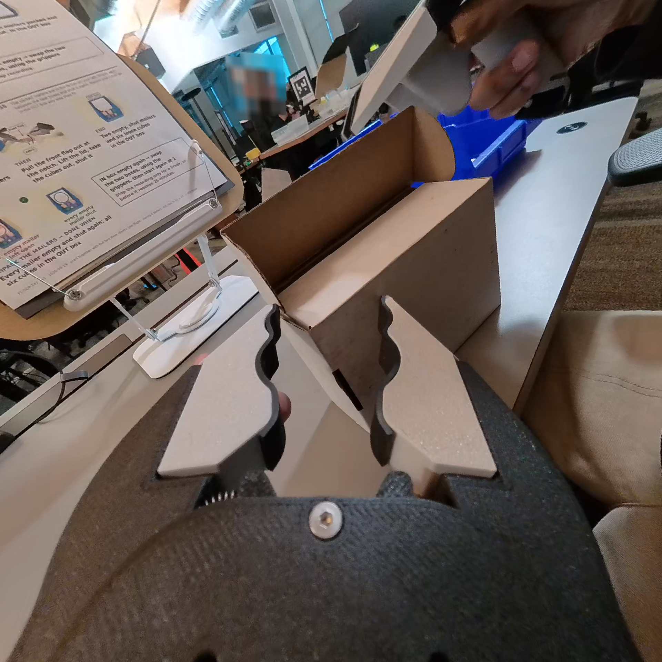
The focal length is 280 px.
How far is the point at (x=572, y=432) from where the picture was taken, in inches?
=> 9.1
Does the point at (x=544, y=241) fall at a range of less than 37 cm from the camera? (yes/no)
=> yes
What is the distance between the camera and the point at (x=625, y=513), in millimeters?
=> 182
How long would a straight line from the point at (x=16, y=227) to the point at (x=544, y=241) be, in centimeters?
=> 52.1
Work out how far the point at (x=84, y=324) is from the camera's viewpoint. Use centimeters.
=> 189.3
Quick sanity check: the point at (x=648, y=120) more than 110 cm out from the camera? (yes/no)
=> yes
